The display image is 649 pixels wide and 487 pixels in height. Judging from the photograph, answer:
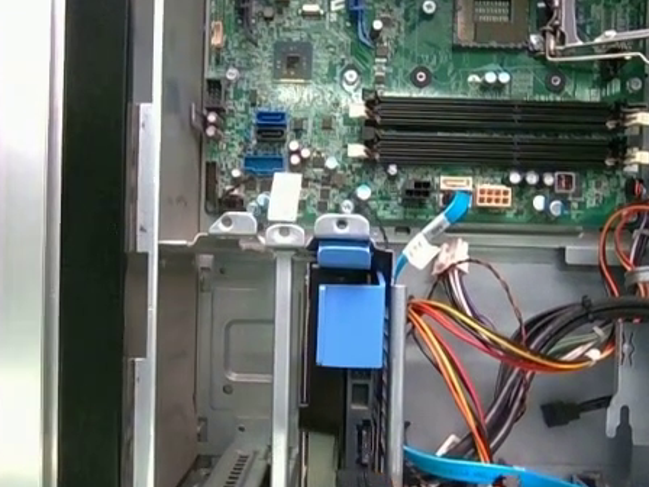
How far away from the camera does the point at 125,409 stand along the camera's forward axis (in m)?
0.170

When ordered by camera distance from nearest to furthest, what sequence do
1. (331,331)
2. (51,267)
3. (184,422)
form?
(331,331) → (184,422) → (51,267)

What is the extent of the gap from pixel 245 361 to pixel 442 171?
6.33 inches

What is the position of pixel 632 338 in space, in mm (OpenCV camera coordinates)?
(154, 47, 282)

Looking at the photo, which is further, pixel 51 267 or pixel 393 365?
pixel 51 267

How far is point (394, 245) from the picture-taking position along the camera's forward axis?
0.339m

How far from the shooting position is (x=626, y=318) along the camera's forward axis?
277mm

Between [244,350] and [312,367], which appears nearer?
[312,367]

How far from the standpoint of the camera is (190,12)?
312mm

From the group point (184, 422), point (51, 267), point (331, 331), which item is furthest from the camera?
point (51, 267)

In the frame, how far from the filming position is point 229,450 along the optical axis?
33.2 centimetres

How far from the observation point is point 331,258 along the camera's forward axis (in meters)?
0.181

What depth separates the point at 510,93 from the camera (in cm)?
33.2

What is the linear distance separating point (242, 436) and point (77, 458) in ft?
0.591

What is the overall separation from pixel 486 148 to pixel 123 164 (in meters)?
0.217

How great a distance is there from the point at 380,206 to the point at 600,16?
166mm

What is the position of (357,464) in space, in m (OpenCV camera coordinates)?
(0.011, 0.074, 0.187)

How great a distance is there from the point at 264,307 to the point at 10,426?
0.175 meters

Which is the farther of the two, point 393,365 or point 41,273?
point 41,273

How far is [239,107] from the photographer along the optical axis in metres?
0.334

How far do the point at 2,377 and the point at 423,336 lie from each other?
0.856 feet

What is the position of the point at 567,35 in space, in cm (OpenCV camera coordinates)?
(13.6, -11.6, 32.5)

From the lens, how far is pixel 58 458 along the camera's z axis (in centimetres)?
16.8
